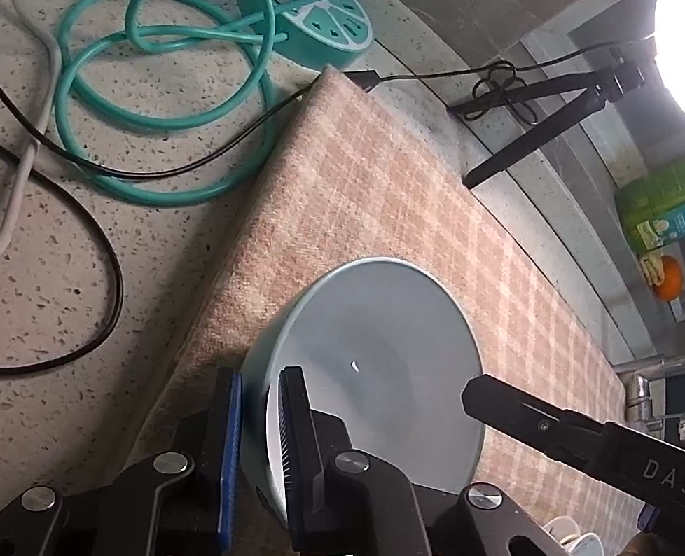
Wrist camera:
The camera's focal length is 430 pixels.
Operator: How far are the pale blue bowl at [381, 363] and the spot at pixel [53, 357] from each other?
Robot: It's about 140 millimeters.
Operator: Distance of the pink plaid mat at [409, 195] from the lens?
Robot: Maybe 284 millimeters.
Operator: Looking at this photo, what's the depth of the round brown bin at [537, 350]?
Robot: I don't see any round brown bin in this image.
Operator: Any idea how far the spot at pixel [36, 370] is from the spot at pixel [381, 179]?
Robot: Around 220 millimeters, point to point.
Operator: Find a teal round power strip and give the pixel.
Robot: [325, 20]
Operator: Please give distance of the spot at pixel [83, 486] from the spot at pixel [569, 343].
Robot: They're about 434 millimeters apart.
